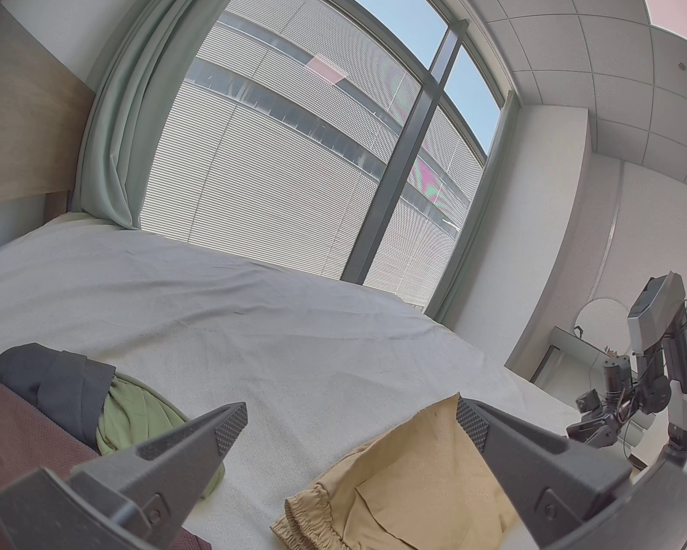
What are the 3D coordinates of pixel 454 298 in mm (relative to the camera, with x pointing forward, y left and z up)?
(2047, -1084, -218)

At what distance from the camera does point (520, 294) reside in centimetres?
162.1

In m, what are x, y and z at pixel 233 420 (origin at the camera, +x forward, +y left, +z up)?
(0.074, 0.044, -0.057)

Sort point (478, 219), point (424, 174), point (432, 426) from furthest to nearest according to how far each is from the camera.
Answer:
point (478, 219)
point (424, 174)
point (432, 426)

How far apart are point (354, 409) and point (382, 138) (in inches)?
63.14

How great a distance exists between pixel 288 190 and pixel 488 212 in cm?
187.1

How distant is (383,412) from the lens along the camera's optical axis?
1.159 ft

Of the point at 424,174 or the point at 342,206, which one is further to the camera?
the point at 424,174

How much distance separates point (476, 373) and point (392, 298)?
2.760 ft

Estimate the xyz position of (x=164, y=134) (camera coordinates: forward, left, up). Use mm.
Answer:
(718, 761, 611)

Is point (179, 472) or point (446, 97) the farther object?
point (446, 97)

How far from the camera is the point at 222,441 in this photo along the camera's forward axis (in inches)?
2.49

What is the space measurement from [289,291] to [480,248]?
1.915m

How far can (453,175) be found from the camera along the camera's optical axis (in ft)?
5.971

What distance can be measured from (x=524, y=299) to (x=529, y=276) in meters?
0.208

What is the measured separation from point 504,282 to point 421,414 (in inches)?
76.26

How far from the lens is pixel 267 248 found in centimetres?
122.9

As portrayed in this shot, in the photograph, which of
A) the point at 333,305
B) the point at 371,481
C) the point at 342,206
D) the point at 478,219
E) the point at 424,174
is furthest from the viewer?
the point at 478,219

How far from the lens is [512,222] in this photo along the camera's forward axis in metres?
1.759

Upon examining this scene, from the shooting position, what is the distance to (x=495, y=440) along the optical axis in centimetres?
5.6

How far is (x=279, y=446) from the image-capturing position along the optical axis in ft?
0.724

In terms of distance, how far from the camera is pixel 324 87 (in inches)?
42.48

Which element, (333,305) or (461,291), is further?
(461,291)
